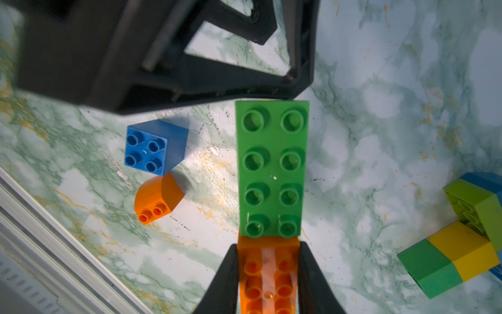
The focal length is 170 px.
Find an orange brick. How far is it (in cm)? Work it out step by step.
Pixel: (159, 195)
Edge pixels: (148, 180), (165, 215)
Apparent size = √((165 - 148)² + (215 - 180)²) = 39 px
Actual size ≈ 3.9 cm
Distance = focal length · actual size / apparent size = 170 · 3.9 / 39 = 17.0 cm
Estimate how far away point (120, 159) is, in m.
0.178
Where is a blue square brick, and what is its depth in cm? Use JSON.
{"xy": [155, 140], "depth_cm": 13.5}
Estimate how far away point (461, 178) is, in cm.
18.4
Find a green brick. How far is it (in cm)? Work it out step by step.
Pixel: (271, 123)
Edge pixels: (272, 101), (272, 236)
Apparent size = 236 - 101 = 135 px
Actual size ≈ 6.1 cm
Distance = focal length · actual size / apparent size = 170 · 6.1 / 135 = 7.7 cm
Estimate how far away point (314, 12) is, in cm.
5.6
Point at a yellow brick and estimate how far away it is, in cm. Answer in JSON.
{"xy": [459, 247], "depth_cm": 18.2}
